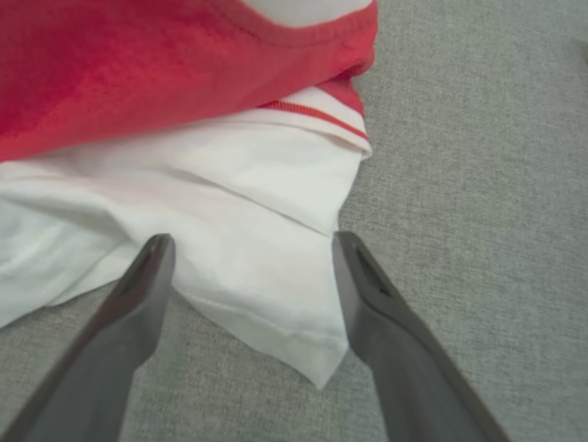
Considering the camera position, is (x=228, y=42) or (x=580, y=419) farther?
(x=580, y=419)

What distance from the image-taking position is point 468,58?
0.619 feet

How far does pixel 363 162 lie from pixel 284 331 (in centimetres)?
7.3

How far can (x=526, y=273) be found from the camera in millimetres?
152

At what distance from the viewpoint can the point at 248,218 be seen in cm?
12.0

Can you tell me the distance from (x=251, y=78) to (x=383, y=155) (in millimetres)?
68

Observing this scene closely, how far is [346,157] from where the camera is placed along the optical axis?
0.139m

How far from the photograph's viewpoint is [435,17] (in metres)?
0.196

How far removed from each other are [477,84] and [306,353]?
5.51 inches

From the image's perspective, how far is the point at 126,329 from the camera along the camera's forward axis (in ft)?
0.245

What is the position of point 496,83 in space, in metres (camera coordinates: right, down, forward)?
(0.088, -0.060, 0.186)

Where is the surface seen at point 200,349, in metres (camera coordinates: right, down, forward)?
(-0.029, 0.039, 0.119)

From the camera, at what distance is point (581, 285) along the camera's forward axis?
155 mm

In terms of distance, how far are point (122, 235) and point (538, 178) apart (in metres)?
0.159

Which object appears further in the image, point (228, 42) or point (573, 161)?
point (573, 161)

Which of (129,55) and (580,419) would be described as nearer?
(129,55)

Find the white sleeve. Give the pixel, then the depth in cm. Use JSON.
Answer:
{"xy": [206, 206], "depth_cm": 11.7}

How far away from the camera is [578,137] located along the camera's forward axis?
7.22 inches
